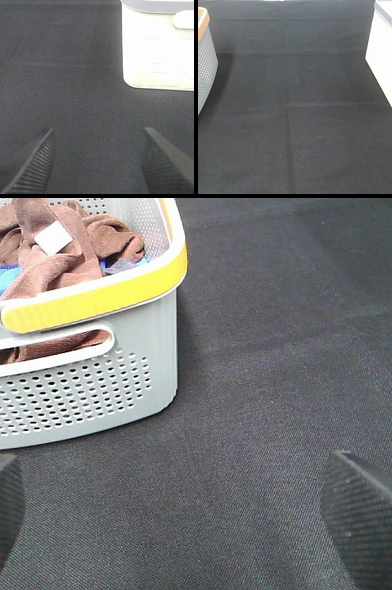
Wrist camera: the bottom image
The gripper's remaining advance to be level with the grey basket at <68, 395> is 23.1 centimeters.
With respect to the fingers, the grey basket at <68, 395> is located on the left.
